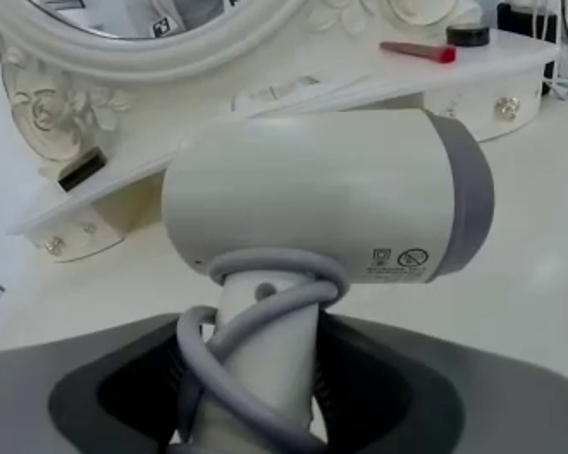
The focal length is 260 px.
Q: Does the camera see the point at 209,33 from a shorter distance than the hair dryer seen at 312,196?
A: No
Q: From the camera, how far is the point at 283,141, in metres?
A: 0.084 m
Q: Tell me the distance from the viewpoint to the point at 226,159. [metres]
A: 0.086 m
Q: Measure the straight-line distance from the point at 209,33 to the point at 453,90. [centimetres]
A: 25.9 cm
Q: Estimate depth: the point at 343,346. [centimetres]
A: 7.9 cm
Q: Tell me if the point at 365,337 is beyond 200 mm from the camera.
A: No
